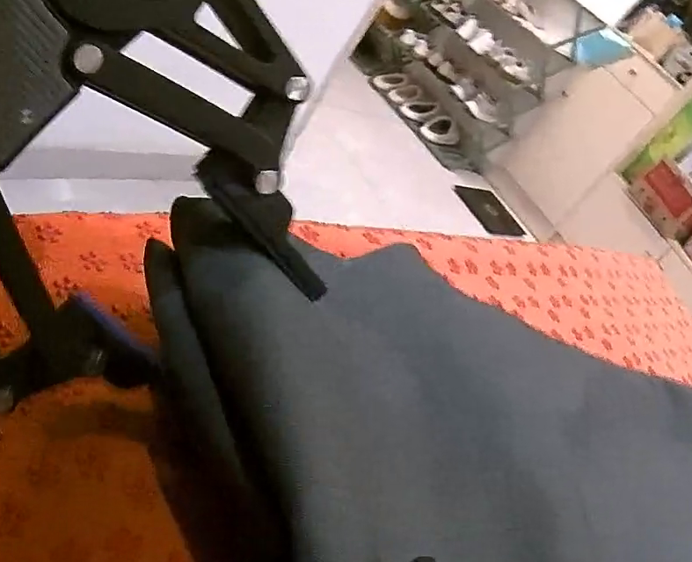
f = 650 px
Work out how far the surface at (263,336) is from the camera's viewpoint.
About 17 centimeters from the camera.
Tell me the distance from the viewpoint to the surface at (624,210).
239 centimeters.
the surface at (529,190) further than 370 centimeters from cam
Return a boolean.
False
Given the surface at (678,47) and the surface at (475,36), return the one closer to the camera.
The surface at (678,47) is closer.
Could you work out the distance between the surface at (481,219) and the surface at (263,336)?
Just about 242 centimeters.
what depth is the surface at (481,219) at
The camera is 251 centimeters from the surface at (481,219).
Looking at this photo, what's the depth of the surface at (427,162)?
Its depth is about 265 centimeters.
